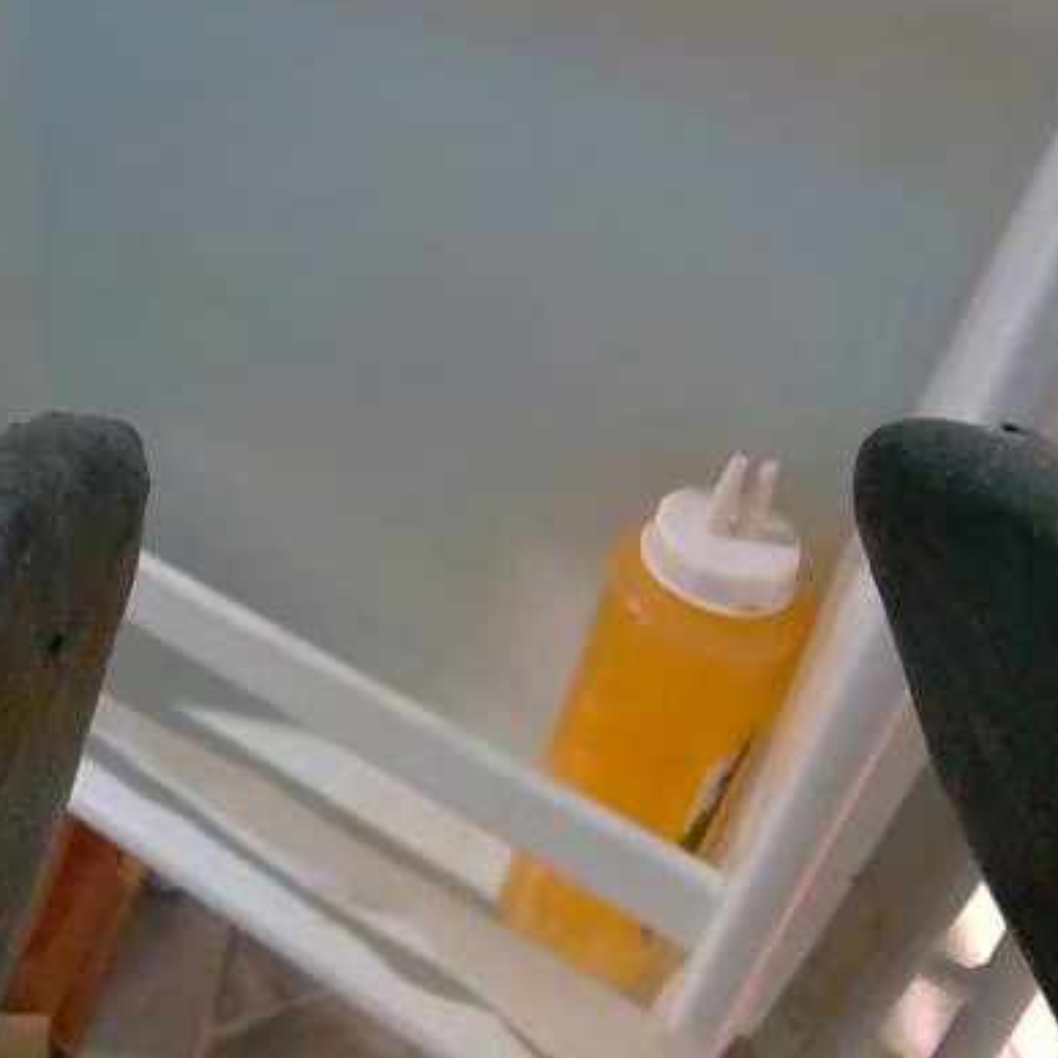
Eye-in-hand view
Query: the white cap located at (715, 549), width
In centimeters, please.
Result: 4 centimeters
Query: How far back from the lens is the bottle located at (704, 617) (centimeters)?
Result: 25 centimeters
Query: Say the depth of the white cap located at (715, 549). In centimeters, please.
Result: 25 centimeters
